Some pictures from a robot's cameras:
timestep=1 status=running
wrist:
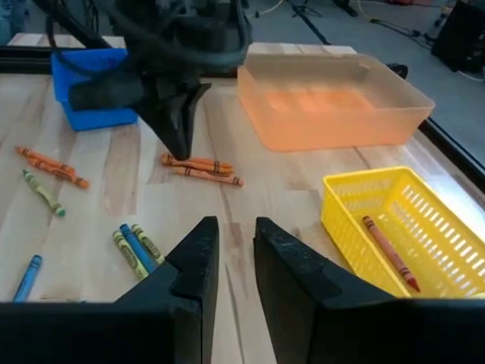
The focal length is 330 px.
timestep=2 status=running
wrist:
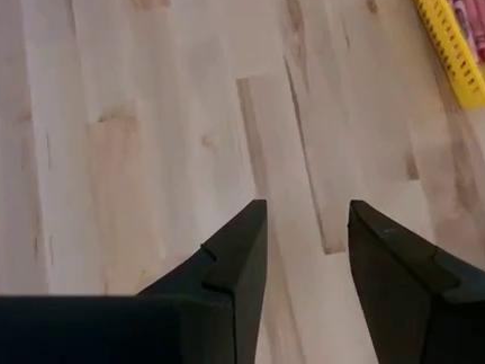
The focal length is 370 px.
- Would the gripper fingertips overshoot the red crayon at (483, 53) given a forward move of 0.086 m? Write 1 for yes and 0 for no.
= 0
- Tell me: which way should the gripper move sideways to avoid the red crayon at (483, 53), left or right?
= left
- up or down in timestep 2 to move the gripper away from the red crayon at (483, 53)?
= down
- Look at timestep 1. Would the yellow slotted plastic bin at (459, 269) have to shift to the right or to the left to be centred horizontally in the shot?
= left
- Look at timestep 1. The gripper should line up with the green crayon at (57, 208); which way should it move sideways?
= left
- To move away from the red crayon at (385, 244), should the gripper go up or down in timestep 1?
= up
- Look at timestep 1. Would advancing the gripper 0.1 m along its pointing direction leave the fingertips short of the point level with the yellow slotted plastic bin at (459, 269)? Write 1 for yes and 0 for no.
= 1
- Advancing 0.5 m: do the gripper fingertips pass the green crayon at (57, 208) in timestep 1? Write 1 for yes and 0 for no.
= 1
